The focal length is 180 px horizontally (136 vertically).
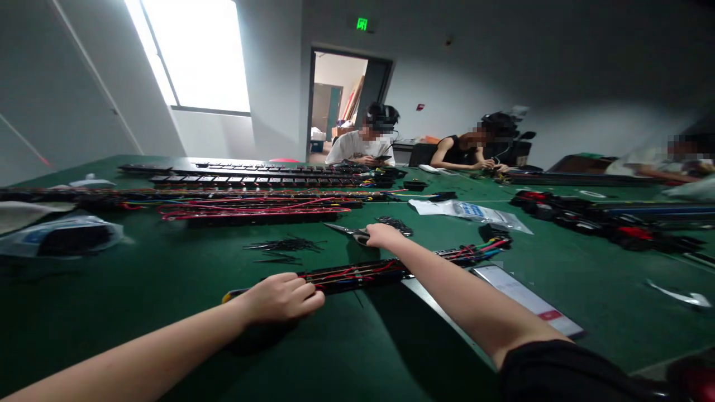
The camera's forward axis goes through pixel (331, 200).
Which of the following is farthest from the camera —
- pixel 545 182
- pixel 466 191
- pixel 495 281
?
pixel 545 182

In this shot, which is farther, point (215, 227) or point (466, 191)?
point (466, 191)

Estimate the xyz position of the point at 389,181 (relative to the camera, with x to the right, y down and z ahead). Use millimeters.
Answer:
(298, -132, 923)

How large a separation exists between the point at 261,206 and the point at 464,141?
1.798 m

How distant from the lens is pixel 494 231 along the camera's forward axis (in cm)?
54.0

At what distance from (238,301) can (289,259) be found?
0.172m

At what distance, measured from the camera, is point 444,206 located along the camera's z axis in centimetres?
73.7

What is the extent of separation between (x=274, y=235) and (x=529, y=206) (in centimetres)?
111.4

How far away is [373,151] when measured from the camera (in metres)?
1.411

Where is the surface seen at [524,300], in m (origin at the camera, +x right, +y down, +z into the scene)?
(0.367, 0.252, 0.339)

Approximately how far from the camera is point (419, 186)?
3.037ft

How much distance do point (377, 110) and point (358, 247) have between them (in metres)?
1.107

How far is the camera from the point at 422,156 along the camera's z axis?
1.887 m

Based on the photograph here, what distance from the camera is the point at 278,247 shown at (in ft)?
1.453

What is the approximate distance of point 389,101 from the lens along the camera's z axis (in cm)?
293.6

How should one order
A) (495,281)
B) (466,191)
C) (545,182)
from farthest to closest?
(545,182), (466,191), (495,281)

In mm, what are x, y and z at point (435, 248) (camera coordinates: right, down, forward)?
(290, 179, 500)

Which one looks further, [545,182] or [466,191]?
[545,182]

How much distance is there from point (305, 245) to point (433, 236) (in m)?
0.399

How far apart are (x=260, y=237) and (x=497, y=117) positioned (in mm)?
1737

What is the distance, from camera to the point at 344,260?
0.414 metres

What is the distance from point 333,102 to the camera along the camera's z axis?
6486 millimetres
